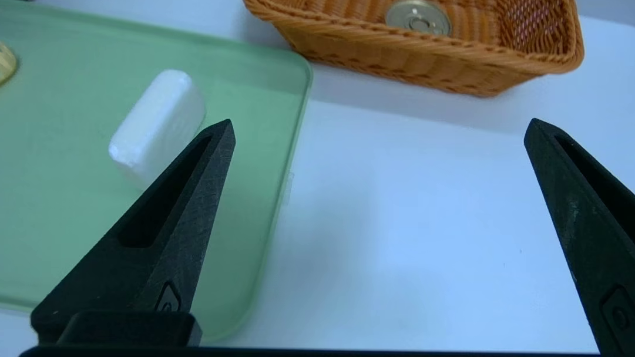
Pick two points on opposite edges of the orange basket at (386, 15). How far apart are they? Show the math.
Physical size ≈ 28.0 cm
Edge pixels: (256, 15), (577, 15)
Size in the image = 577 - 256 = 321 px
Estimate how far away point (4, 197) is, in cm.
29.4
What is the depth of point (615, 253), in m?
0.076
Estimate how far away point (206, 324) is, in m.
0.265
